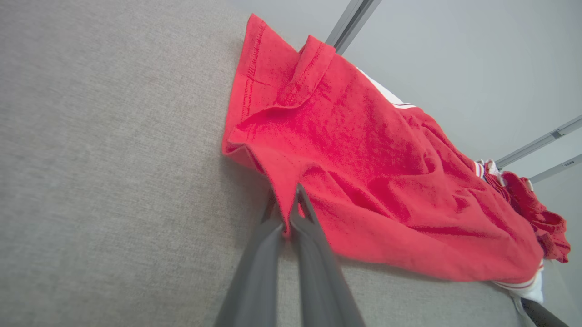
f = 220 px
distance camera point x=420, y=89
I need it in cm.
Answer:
76.2 centimetres
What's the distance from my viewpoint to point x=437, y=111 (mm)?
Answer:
830 millimetres
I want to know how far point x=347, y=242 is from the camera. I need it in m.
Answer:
0.139 metres
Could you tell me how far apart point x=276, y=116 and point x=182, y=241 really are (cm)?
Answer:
11.1 centimetres
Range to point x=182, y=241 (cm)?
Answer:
11.9 centimetres
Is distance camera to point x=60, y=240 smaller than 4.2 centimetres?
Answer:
no
